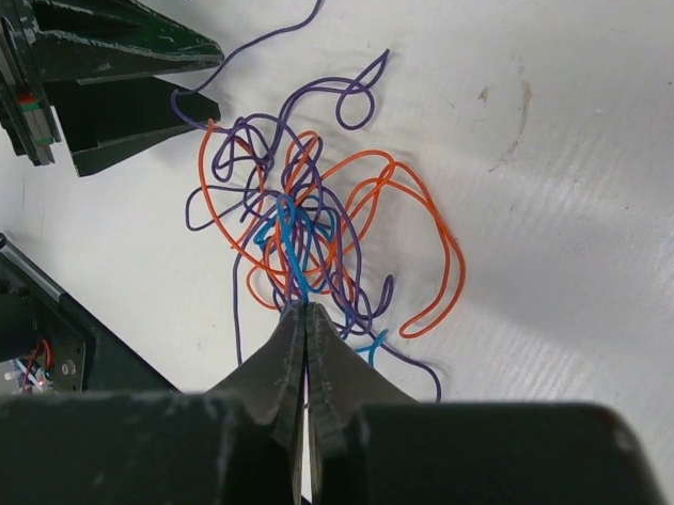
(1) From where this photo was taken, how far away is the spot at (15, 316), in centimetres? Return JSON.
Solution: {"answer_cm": 40.1}
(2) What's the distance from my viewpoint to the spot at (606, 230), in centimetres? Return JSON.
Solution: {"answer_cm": 17.4}
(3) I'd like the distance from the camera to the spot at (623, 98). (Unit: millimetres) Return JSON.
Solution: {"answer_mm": 166}
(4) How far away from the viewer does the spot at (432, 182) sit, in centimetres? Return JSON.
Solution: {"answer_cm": 20.6}
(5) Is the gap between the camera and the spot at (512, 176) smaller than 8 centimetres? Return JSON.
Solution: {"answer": false}
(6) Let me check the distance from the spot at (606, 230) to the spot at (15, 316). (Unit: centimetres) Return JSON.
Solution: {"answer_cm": 45.8}
